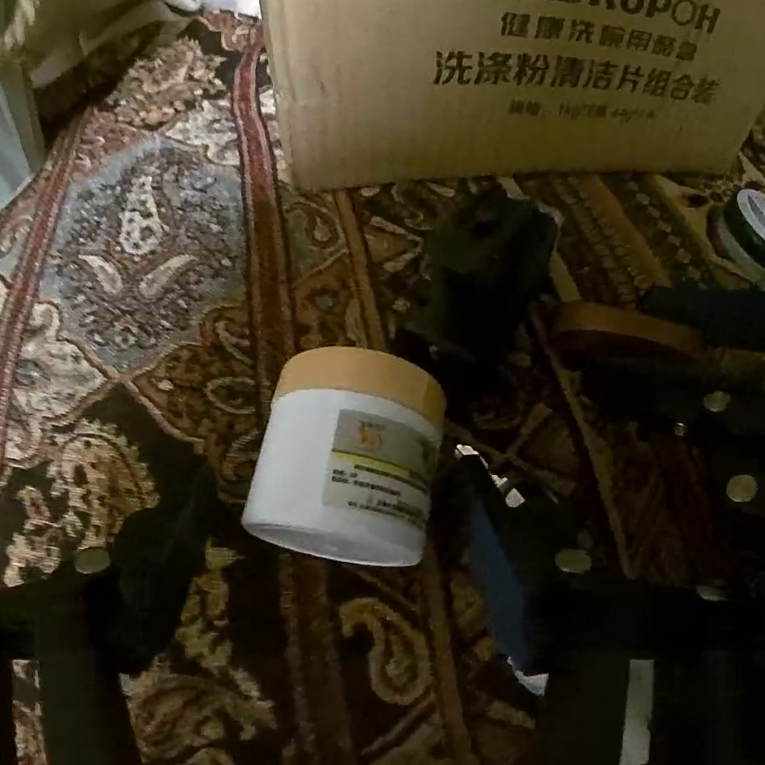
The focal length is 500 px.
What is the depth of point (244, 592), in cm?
11.1
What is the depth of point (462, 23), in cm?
13.1
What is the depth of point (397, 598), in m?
0.109
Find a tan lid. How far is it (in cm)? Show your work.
Position in the image: (361, 370)
Edges: (283, 367), (443, 394)
Apparent size = √((443 - 283)² + (394 - 367)²) = 162 px
Real size ≈ 3.6 cm
Depth = focal length × real size / apparent size = 500 × 3.6 / 162 = 11.1 cm
